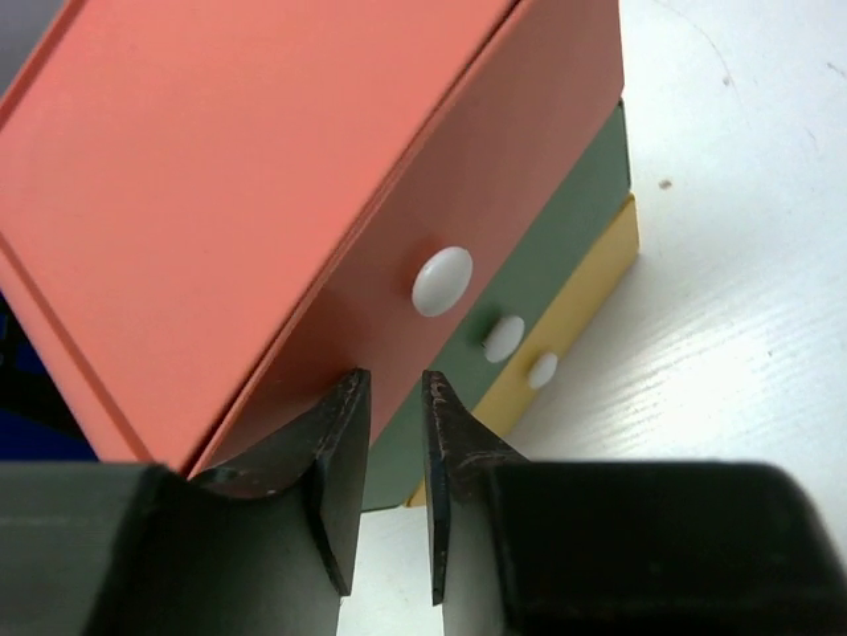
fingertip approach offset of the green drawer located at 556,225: 7.7 cm
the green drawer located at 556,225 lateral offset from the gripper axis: 6.1 cm right
